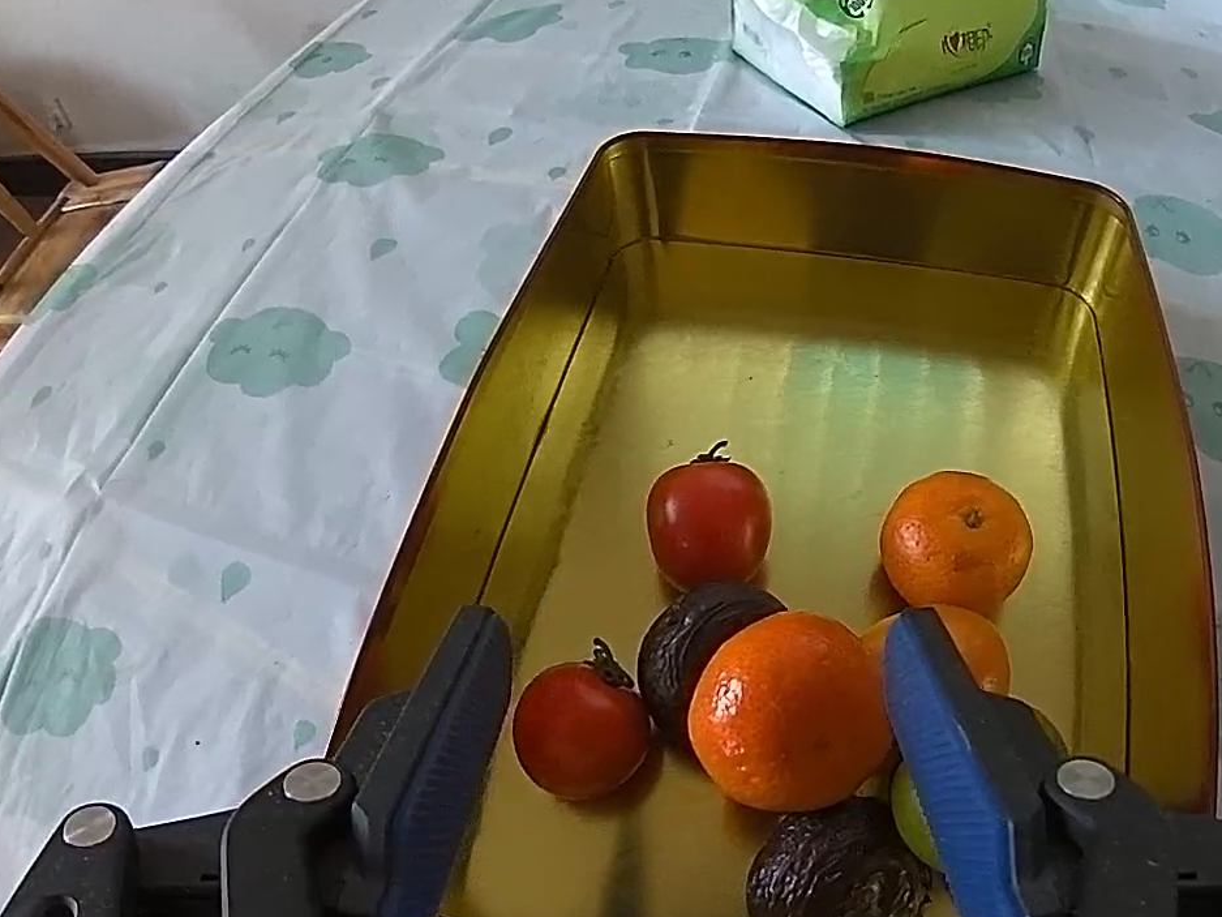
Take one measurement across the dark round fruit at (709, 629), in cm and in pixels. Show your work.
Real size ≈ 3.6 cm
Edge pixels: (651, 716), (741, 582)
Apparent size = sqrt((741 - 651)^2 + (716 - 582)^2) = 161 px
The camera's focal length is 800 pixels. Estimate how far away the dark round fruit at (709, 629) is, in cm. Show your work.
Distance from the camera = focal length * real size / apparent size = 800 * 3.6 / 161 = 17.9 cm
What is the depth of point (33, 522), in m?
0.23
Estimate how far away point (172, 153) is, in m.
1.36
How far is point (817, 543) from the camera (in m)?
0.22
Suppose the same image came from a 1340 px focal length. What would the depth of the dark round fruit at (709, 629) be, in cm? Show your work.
Distance from the camera = focal length * real size / apparent size = 1340 * 3.6 / 161 = 30.0 cm
